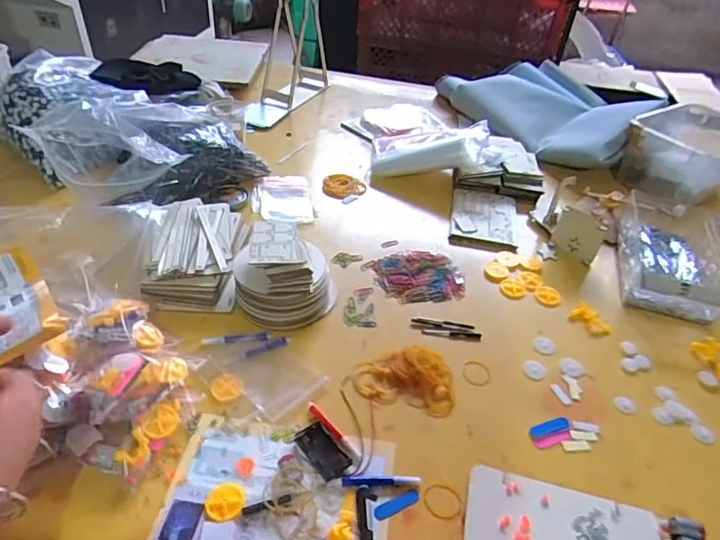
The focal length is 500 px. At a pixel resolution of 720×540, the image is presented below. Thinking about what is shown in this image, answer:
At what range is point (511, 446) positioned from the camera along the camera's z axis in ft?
1.764

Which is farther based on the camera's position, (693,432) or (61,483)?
(693,432)

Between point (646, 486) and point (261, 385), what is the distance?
420 mm

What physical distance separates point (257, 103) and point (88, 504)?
37.05 inches

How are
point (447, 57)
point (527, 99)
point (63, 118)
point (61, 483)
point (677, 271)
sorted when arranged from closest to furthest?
1. point (61, 483)
2. point (63, 118)
3. point (677, 271)
4. point (527, 99)
5. point (447, 57)

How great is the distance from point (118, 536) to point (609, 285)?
704 millimetres

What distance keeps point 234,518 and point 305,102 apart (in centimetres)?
99.7

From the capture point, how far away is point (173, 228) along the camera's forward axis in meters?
0.712

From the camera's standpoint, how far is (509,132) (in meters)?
1.100

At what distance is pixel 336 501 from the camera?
18.65 inches

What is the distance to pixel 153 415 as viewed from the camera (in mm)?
511

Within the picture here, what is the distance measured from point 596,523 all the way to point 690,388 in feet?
0.825

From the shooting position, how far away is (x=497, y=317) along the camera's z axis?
0.680 meters

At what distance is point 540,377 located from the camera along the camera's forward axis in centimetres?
60.4

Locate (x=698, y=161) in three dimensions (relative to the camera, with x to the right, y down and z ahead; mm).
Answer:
(581, -186, 857)

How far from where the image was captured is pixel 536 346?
652mm

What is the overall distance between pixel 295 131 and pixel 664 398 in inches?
33.38

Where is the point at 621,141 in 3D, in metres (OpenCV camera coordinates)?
(0.503, -0.249, 0.962)

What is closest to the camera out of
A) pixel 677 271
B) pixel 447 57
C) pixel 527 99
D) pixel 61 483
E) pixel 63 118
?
pixel 61 483

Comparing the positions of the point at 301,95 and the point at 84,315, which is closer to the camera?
the point at 84,315

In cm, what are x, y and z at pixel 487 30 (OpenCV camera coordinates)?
(41.3, -78.0, 162.5)

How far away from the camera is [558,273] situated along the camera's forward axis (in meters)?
0.783

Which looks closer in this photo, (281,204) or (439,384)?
(439,384)
